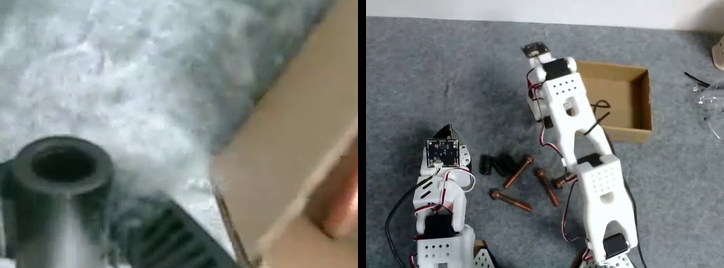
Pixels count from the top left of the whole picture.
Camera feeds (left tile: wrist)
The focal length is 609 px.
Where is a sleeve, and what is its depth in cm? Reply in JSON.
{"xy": [57, 237], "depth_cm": 10.8}
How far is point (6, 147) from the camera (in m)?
0.18
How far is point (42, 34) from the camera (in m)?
0.17
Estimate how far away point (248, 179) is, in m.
0.16
